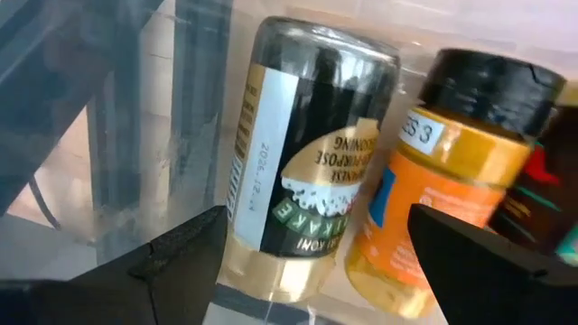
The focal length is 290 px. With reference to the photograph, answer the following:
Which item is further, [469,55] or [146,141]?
[146,141]

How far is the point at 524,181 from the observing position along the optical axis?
0.12m

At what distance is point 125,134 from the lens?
198 mm

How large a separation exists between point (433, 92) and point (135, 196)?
20.5 centimetres

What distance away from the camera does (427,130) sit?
111mm

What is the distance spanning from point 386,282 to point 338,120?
3.10 inches

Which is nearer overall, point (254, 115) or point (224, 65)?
point (254, 115)

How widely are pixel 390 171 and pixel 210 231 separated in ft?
0.26

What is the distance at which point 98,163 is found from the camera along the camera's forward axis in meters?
0.21

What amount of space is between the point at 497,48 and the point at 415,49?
1.36 inches

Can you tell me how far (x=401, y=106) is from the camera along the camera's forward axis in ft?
0.48

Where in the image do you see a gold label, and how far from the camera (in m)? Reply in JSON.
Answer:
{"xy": [298, 171], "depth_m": 0.109}

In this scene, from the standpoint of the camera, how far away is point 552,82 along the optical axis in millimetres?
96

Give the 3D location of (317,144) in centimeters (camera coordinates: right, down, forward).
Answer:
(0.9, -0.7, 10.5)

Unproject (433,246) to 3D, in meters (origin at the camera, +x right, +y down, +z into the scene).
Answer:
(0.044, 0.025, 0.089)

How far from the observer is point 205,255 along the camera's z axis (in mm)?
87

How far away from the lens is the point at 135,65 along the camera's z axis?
0.18 m

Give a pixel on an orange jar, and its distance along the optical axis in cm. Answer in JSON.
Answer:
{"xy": [433, 181], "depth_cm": 11.2}

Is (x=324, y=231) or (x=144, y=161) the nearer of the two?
(x=324, y=231)
